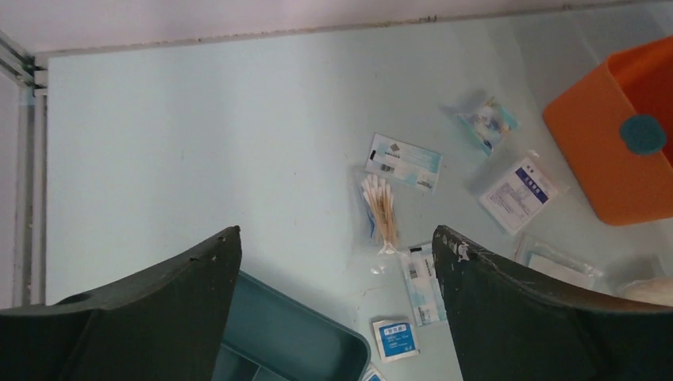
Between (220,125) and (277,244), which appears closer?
(277,244)

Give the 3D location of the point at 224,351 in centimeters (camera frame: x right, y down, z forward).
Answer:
(-13.3, 18.6, 39.3)

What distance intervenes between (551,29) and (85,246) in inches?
30.89

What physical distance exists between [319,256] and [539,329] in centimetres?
38.0

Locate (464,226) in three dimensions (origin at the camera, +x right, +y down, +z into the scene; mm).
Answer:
(174, 49, 472)

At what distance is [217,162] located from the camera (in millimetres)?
458

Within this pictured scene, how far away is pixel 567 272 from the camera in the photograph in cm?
46.8

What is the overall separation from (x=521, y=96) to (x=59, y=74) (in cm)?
68.3

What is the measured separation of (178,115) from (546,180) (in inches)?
20.56

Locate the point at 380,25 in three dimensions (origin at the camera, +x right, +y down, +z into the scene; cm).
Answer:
(6.7, -26.8, 55.2)

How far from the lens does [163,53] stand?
493 mm

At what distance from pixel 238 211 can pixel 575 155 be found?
490 mm

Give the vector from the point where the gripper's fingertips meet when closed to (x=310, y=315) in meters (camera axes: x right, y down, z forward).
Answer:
(-0.033, 0.133, 0.266)

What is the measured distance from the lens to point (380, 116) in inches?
19.89

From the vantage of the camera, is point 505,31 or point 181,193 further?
point 505,31

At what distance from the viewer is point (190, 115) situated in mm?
472

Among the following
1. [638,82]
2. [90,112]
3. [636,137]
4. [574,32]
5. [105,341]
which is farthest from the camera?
[574,32]

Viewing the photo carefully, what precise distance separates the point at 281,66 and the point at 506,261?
47.9cm

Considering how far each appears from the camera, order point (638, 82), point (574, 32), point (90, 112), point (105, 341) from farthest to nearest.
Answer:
1. point (574, 32)
2. point (638, 82)
3. point (90, 112)
4. point (105, 341)

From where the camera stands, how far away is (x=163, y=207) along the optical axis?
43.4 cm

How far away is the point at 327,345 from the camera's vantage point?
1.339ft

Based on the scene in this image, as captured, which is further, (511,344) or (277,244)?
(277,244)

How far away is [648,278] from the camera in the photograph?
1.587 feet

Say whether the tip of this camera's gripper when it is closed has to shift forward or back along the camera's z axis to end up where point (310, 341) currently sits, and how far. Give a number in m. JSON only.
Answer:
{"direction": "forward", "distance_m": 0.258}

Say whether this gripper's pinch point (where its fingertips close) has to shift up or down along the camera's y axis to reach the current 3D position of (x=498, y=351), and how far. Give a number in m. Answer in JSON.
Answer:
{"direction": "down", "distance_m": 0.023}

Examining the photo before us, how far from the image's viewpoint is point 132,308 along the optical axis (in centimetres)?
7.1

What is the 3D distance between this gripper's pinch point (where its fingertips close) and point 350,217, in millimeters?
310
